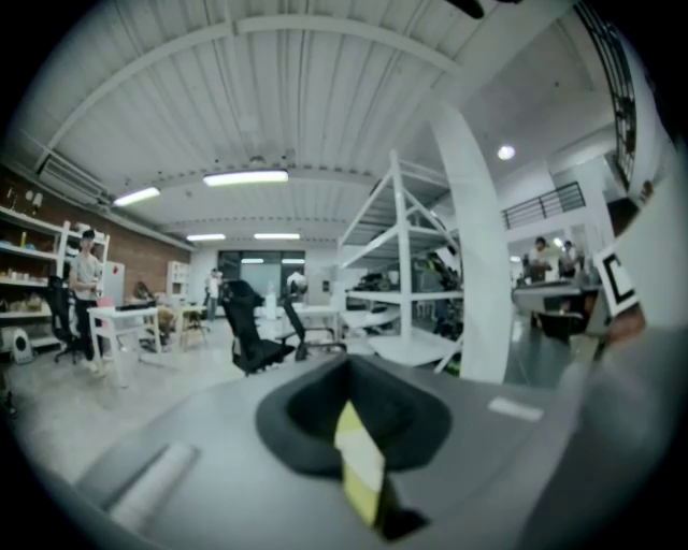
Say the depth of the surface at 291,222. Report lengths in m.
4.009 m

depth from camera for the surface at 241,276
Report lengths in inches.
166.9 in

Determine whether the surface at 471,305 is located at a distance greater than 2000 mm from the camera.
No

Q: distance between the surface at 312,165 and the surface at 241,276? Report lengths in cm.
371.6 cm

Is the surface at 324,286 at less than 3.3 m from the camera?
No

